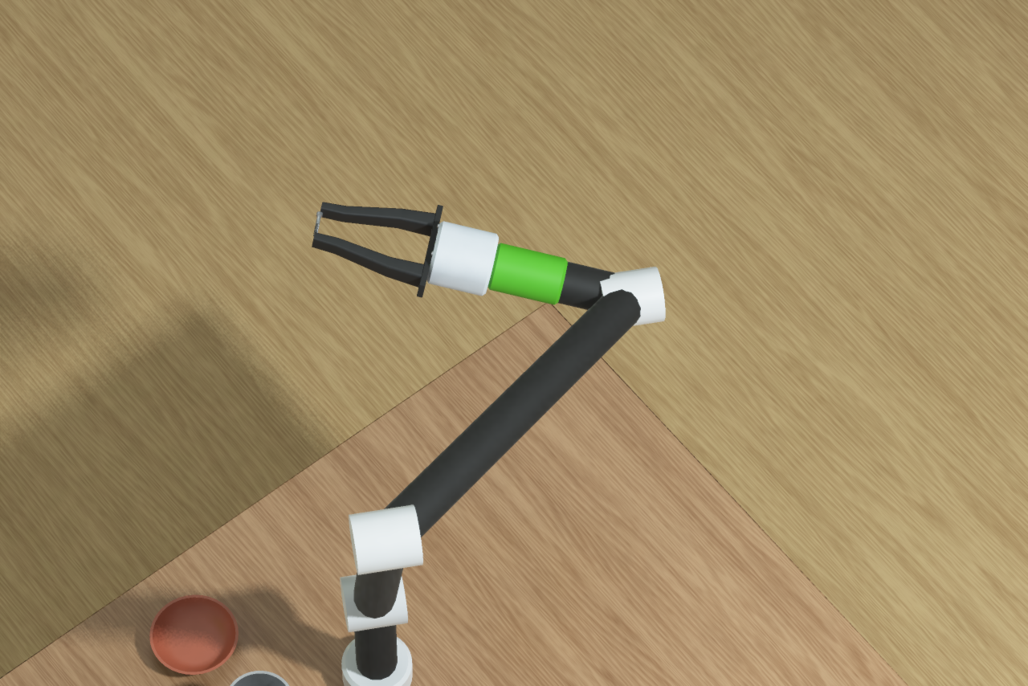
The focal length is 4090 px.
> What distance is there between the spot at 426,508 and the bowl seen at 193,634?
0.58 m
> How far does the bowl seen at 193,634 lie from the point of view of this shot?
4.27 m
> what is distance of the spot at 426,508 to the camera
3.77 m
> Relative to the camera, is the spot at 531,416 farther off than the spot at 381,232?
no
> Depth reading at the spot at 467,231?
4.08 m
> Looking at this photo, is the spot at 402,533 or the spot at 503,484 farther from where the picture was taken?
the spot at 503,484
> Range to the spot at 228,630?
4.27 m
